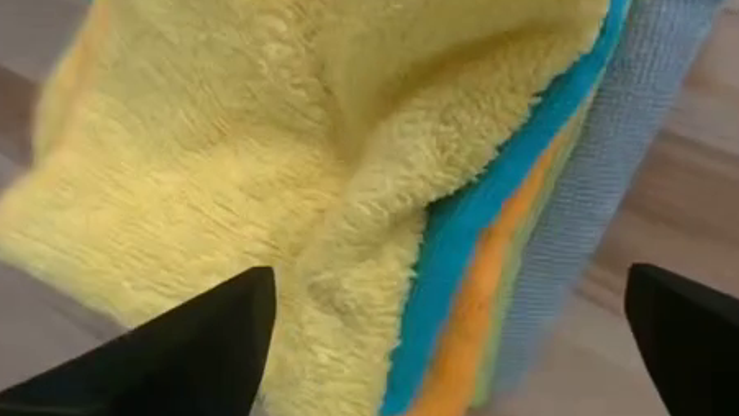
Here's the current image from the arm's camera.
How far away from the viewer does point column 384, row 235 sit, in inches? 5.2 inches
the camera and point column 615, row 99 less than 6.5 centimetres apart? no
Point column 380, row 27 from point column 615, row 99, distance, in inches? 3.0 inches
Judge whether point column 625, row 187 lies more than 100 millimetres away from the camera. yes
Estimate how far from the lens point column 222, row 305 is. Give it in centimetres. 8.7 centimetres
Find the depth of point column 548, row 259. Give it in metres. 0.176 metres
